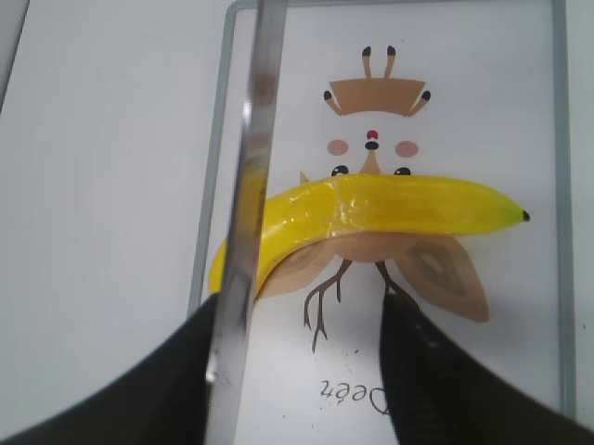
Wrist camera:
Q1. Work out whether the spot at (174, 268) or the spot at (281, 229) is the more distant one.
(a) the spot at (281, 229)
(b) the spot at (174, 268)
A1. (b) the spot at (174, 268)

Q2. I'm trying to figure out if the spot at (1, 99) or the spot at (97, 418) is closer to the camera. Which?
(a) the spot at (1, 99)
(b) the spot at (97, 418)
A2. (b) the spot at (97, 418)

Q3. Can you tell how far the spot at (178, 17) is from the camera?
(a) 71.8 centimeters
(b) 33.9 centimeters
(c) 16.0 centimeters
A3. (b) 33.9 centimeters

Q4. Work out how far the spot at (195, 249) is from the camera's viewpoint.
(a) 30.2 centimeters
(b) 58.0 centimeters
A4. (a) 30.2 centimeters

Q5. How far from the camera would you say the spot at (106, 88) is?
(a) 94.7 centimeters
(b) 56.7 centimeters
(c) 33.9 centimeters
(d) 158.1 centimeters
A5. (c) 33.9 centimeters

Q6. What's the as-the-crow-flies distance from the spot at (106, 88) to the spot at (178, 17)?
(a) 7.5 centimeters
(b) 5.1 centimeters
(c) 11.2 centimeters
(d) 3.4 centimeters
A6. (a) 7.5 centimeters

